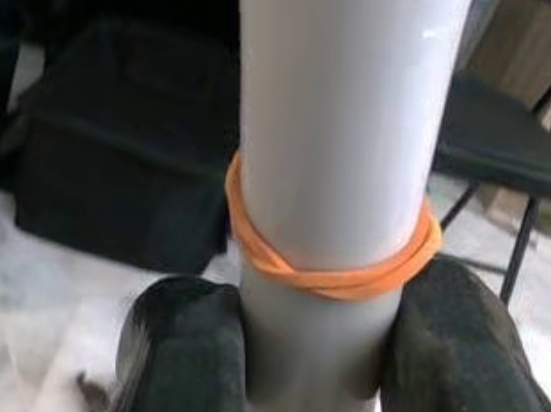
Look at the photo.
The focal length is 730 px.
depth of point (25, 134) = 105.5 cm
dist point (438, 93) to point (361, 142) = 0.8 cm
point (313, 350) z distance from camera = 8.5 cm
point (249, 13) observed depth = 6.8 cm
